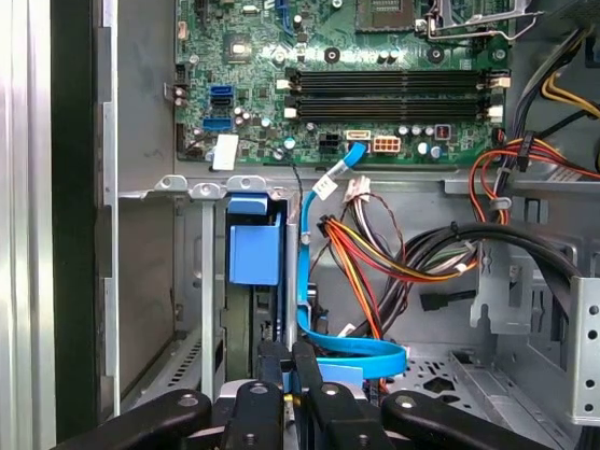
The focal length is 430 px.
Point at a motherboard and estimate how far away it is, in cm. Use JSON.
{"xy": [315, 48], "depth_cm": 32.0}
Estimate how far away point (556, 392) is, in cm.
24.1
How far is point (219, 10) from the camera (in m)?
0.322
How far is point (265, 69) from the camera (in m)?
0.324
